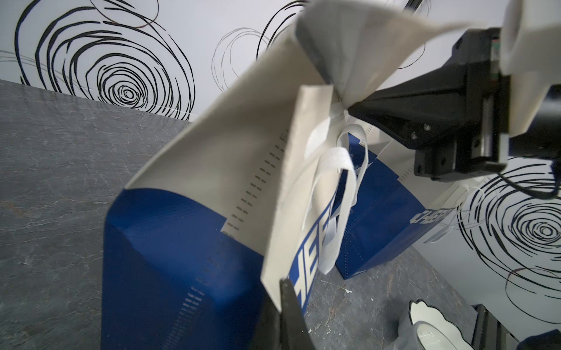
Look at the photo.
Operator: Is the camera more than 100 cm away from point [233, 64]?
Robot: no
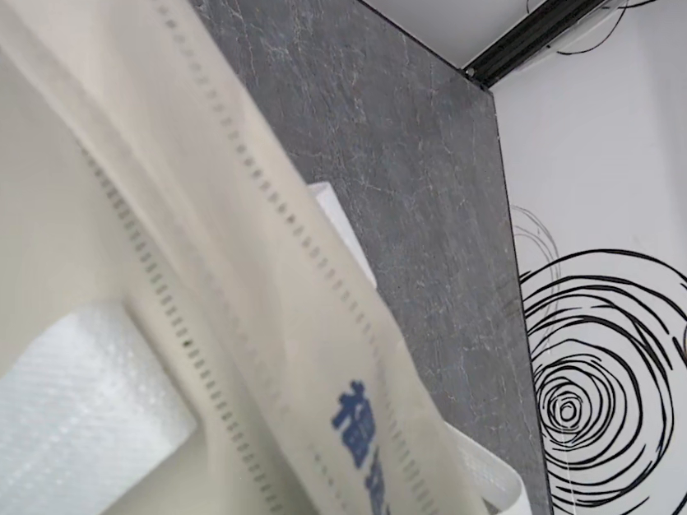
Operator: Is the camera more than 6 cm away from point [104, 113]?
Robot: yes
